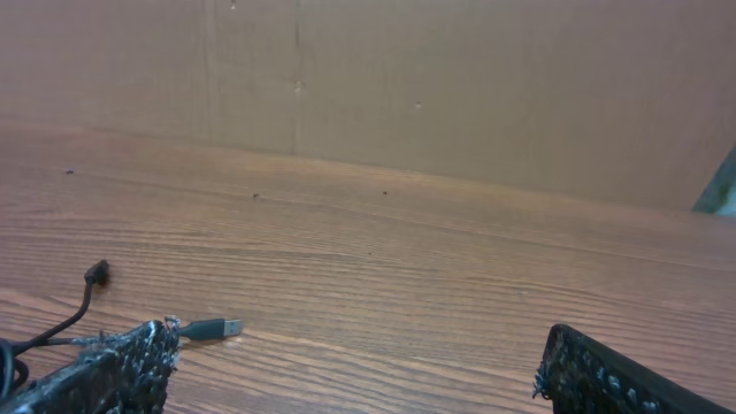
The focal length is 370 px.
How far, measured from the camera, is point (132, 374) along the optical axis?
7.6 centimetres

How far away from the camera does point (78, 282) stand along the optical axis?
13.43 inches

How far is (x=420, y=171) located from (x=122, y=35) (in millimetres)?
527

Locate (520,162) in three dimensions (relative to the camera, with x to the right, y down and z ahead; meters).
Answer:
(0.253, -0.069, 0.608)

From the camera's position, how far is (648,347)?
33.9cm

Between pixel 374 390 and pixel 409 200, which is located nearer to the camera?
pixel 374 390

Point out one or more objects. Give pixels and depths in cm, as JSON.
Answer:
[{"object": "flat USB plug", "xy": [213, 329], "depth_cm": 30.2}]

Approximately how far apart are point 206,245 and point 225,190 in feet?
0.426

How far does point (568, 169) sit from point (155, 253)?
1.966 feet

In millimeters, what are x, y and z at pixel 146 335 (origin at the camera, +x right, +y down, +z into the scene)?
(-48, 29, 82)

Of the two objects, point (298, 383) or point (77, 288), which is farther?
point (77, 288)

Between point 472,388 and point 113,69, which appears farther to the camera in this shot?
point 113,69

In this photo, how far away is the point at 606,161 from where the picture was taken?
0.590 m

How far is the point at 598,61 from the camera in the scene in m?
0.526

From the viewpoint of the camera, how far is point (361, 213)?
496 mm

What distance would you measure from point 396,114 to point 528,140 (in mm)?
213

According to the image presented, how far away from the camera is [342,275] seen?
0.385m

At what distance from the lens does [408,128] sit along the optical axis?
23.75 inches
